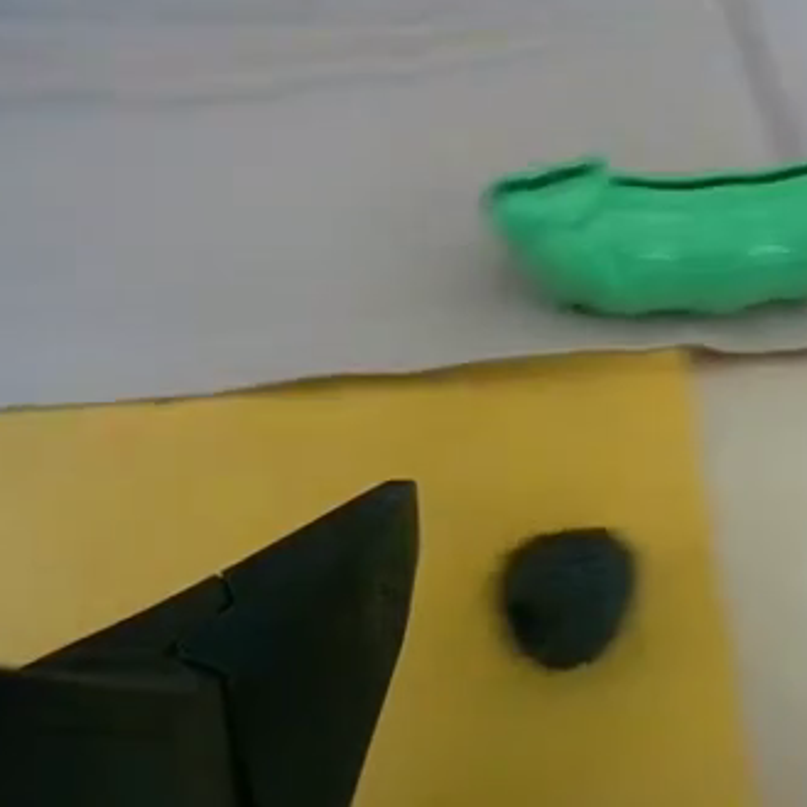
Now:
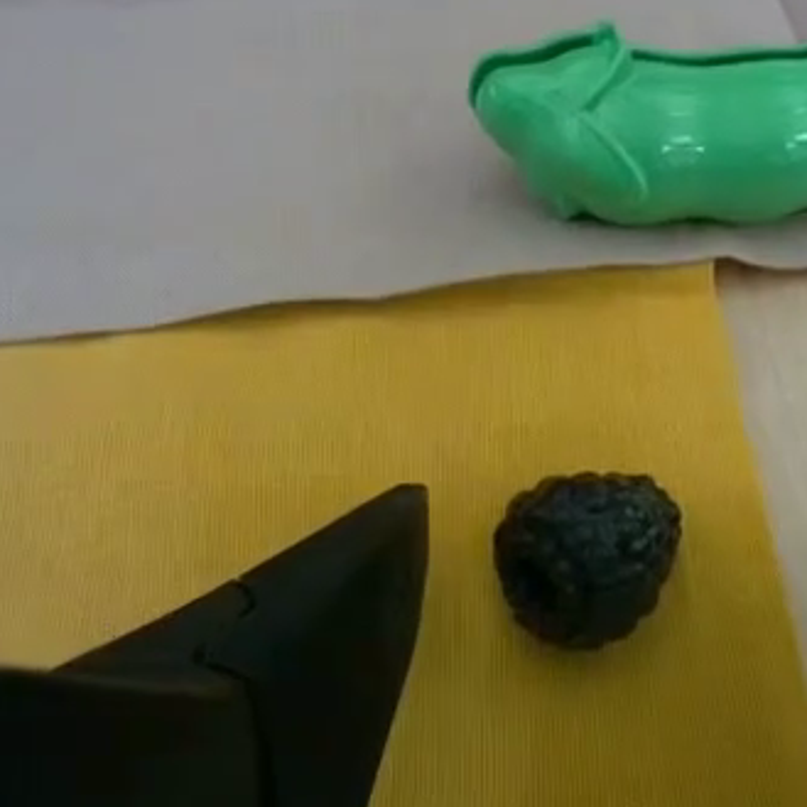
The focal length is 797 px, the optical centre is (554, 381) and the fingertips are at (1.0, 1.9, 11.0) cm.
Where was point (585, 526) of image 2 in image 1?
[564, 571]
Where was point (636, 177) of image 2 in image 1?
[618, 280]
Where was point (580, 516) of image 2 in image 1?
[561, 563]
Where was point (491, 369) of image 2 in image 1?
[494, 435]
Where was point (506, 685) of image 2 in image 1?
[493, 702]
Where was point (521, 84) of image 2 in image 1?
[526, 205]
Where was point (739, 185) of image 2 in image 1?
[706, 285]
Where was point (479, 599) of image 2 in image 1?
[471, 633]
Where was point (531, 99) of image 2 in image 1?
[533, 217]
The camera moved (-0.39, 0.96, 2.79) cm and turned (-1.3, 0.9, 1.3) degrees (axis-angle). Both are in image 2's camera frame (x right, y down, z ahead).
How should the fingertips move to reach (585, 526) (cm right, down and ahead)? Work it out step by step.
Same point in image 1: (564, 571)
Lens distortion: small
Without the rotation = (564, 571) rotated by (1.3, -0.9, -1.3) degrees = (556, 552)
Shift in x = 556 - 585 = -29 px
Pixels from centre = 556 - 554 = 2 px
Depth = (focal length * move right - pixels from centre * move ahead) / shift = (797 * (-0.39) - 2 * 2.79) / (-29) = (-310.83 - 5.58) / (-29) = -316.41 / (-29) = 10.9 cm
Right of the camera = (x - centre x) * depth / focal length = (585 - 554) * 10.9 / 797 = 0.4 cm
Down from the camera = (y - centre y) * depth / focal length = (526 - 381) * 10.9 / 797 = 2.0 cm
Offset = (right, down, depth) - fingertips = (0.4, 2.0, 10.9) - (1.0, 1.9, 11.0) = (-0.6, 0.1, -0.1) cm
Is that point where the fingertips would close? yes
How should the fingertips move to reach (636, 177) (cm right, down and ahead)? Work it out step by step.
Same point in image 1: (618, 280)
Lens distortion: small
Without the rotation = (618, 280) rotated by (1.3, -0.9, -1.3) degrees = (603, 260)
Shift in y = 260 - 177 = 83 px
Pixels from centre = 260 - 381 = -121 px
Depth = (focal length * move down - pixels from centre * move ahead) / shift = (797 * 0.96 - (-121) * 2.79) / 83 = (765.12 - (-337.59)) / 83 = 1102.71 / 83 = 13.3 cm
Right of the camera = (x - centre x) * depth / focal length = (636 - 554) * 13.3 / 797 = 1.4 cm
Down from the camera = (y - centre y) * depth / focal length = (177 - 381) * 13.3 / 797 = -3.4 cm
Offset = (right, down, depth) - fingertips = (1.4, -3.4, 13.3) - (1.0, 1.9, 11.0) = (0.4, -5.3, 2.3) cm
Is that point where the fingertips would close? no
